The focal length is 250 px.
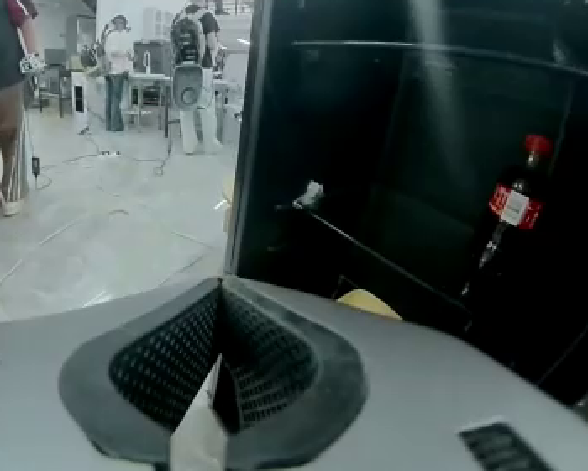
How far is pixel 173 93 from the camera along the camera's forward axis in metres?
1.830

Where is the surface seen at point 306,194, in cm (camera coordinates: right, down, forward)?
(1.9, -5.8, 37.1)

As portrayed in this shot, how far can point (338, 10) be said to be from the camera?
235mm

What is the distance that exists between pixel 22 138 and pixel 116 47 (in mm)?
2218

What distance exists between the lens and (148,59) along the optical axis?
2.664 metres

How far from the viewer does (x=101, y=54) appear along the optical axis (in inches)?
76.86

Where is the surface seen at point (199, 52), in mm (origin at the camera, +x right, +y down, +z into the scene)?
(-763, -1556, 1700)

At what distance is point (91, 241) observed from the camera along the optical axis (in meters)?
1.053

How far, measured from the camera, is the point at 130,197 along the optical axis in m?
1.470

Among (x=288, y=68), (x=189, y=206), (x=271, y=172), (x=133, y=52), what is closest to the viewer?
(x=288, y=68)

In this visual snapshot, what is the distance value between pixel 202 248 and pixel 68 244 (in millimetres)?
700

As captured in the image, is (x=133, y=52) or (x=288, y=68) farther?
(x=133, y=52)

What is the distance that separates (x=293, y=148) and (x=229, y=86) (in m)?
3.041

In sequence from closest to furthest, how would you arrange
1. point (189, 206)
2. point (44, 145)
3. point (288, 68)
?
point (288, 68), point (189, 206), point (44, 145)

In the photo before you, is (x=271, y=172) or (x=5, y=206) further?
(x=5, y=206)

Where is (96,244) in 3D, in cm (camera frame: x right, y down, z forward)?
(-96.3, 10.2, 105.0)

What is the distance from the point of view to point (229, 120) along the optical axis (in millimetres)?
2971

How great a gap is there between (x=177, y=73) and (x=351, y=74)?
2124 mm

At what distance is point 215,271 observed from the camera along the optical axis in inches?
45.94

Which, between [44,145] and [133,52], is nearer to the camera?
[44,145]

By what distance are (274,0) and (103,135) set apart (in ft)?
11.115

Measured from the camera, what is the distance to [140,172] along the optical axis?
182.0 cm

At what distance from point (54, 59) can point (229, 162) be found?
13.715 ft
